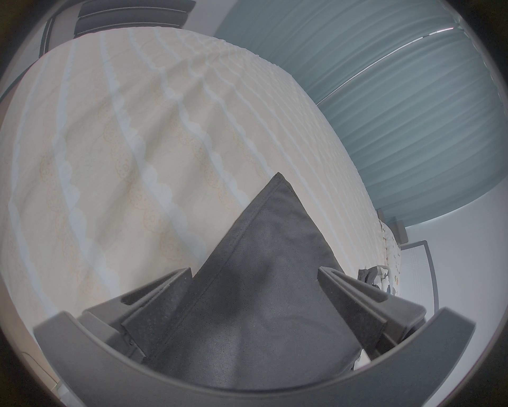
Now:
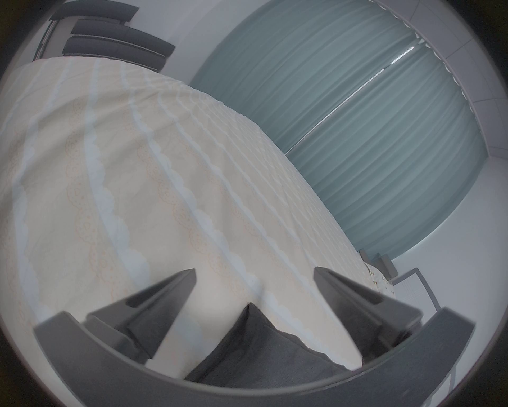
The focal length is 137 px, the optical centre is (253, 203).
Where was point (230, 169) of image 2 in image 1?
[279, 111]
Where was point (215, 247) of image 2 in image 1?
[278, 147]
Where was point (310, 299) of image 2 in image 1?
[325, 197]
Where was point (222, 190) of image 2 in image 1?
[277, 123]
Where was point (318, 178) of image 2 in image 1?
[347, 131]
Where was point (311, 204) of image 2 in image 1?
[335, 149]
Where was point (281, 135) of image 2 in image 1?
[314, 85]
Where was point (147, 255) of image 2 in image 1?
[254, 141]
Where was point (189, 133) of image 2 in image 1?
[250, 86]
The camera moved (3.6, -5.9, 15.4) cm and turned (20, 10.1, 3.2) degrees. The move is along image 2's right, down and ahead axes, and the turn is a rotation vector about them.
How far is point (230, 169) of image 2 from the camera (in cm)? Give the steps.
Same point in image 1: (279, 111)
Lens distortion: too large to triangulate
Depth ≈ 24.9 cm
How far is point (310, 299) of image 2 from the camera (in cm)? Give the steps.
Same point in image 1: (325, 197)
Lens distortion: too large to triangulate
Depth ≈ 18.0 cm
